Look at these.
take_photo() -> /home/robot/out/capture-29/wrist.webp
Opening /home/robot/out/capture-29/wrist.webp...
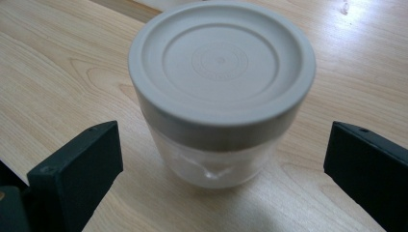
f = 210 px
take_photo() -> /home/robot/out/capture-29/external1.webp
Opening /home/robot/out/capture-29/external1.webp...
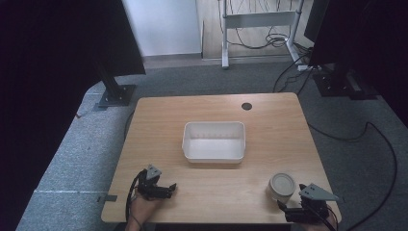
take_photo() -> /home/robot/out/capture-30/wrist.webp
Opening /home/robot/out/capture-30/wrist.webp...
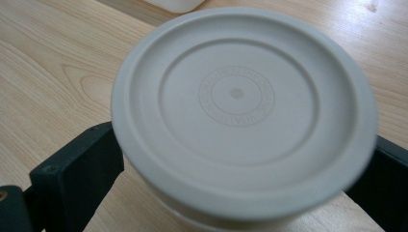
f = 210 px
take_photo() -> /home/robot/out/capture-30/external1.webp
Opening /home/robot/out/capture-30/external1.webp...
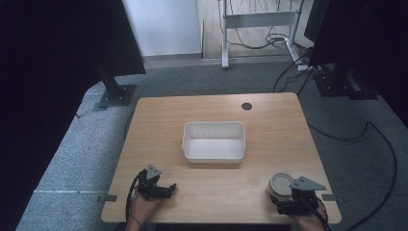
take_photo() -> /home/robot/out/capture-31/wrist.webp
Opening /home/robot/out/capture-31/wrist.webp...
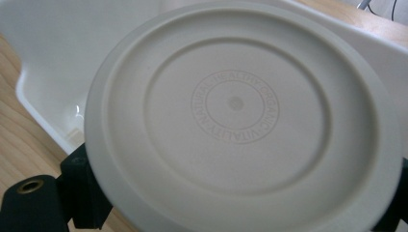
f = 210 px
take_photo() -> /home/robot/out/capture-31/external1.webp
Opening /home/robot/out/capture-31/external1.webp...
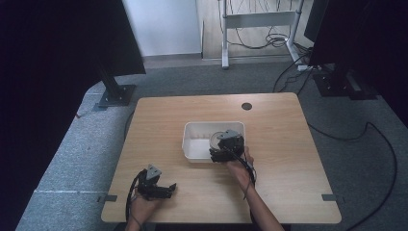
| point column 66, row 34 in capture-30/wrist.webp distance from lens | 9 in |
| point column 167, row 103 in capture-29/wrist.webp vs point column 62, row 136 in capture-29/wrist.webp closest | point column 167, row 103 in capture-29/wrist.webp |
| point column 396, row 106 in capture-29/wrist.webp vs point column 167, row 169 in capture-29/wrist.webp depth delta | 1 in |
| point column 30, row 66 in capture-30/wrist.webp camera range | 8 in |
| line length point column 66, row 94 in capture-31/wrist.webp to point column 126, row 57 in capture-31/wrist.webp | 5 in |
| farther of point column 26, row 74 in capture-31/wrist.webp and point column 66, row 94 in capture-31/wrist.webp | point column 66, row 94 in capture-31/wrist.webp |
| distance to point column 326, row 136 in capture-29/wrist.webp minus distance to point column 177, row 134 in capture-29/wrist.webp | 3 in |
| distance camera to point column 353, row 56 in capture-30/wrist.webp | 8 in |
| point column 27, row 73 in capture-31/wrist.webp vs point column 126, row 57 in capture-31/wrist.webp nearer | point column 126, row 57 in capture-31/wrist.webp |
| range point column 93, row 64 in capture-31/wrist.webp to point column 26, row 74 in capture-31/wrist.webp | 2 in |
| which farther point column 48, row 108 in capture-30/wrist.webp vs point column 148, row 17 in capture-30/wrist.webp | point column 148, row 17 in capture-30/wrist.webp |
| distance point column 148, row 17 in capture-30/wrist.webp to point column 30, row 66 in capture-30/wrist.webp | 5 in |
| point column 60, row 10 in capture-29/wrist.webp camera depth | 11 in |
